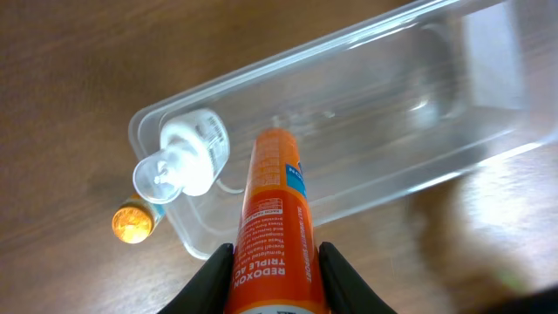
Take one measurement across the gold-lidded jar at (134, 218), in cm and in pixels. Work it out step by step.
Physical size ≈ 3.8 cm
Opposite edges: (119, 207), (152, 231)
Apparent size = √((152 − 119)² + (231 − 207)²) = 41 px
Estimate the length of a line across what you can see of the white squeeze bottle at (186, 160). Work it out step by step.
Physical size ≈ 4.8 cm
Opposite edges: (160, 142), (214, 179)
Apparent size = √((214 − 160)² + (179 − 142)²) = 65 px
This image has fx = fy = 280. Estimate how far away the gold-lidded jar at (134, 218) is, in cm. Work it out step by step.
Depth = focal length × physical size ÷ apparent size = 280 × 3.8 ÷ 41 = 26.0 cm
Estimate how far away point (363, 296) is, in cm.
6.1
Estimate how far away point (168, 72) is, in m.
0.290
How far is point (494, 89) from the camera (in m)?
0.265
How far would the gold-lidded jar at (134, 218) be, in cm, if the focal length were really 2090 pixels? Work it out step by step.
Depth = focal length × physical size ÷ apparent size = 2090 × 3.8 ÷ 41 = 193.7 cm
